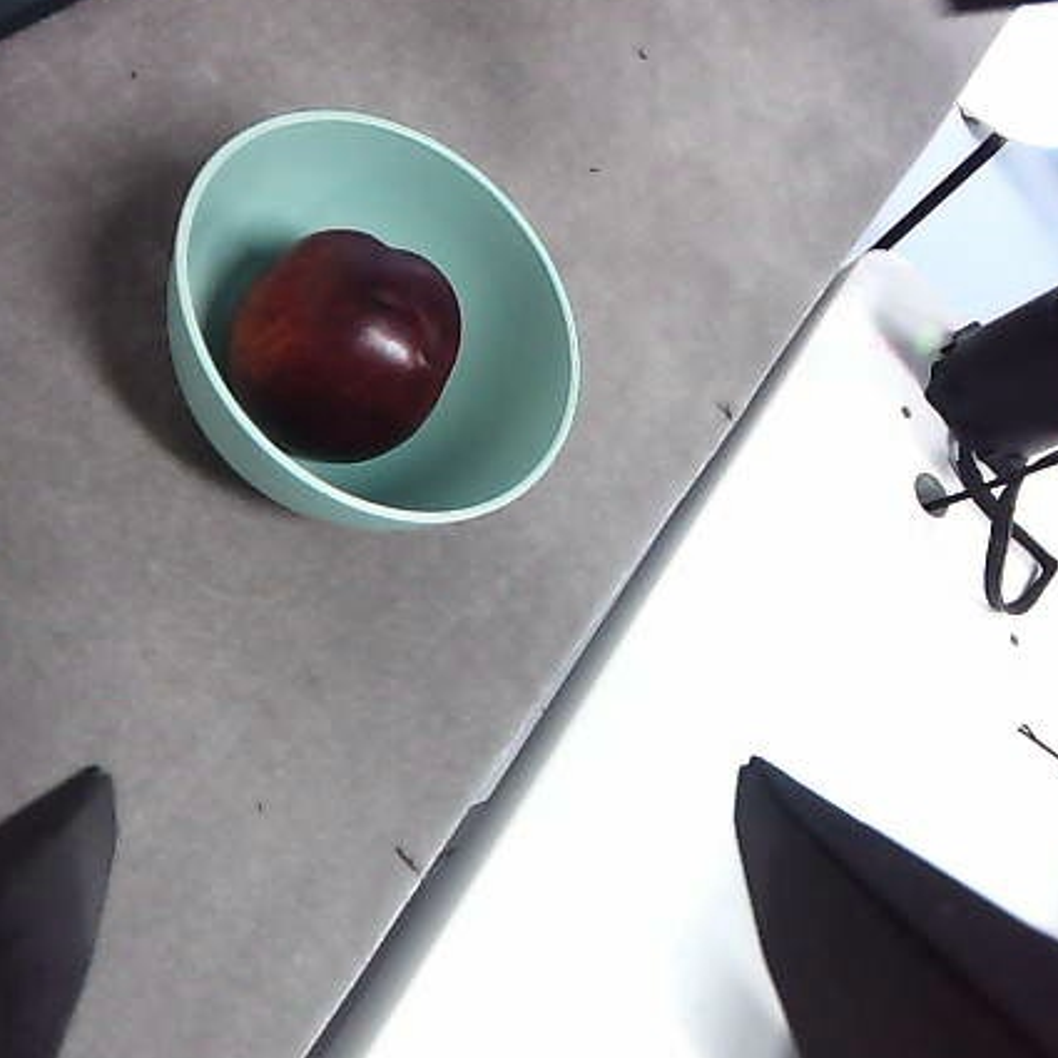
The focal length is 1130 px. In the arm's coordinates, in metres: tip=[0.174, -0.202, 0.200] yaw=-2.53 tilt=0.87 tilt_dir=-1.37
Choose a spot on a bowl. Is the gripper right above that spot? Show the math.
Bowl: at (536, 397)
Where the gripper would land: (109, 925)
Error right in the image: about 0.099 m
Error up in the image: about 0.148 m
Image right, in the arm's axes = (cos(yaw), sin(yaw)) = (cos(-2.53), sin(-2.53)) = (-0.819, -0.574)
Image up, in the arm's axes = (-sin(yaw), cos(yaw)) = (0.574, -0.819)
Move = error right * image right + error up * image up = 0.099 * (-0.819, -0.574) + 0.148 * (0.574, -0.819) = (0.004, -0.178) m
Target = tip + move = (0.174, -0.202) + (0.004, -0.178) = (0.178, -0.380) m
Distance to move = sqrt(0.004^2 + (-0.178)^2) = 0.178 m
Lined up (within 0.02 m)? 0.178 >= 0.02, so no
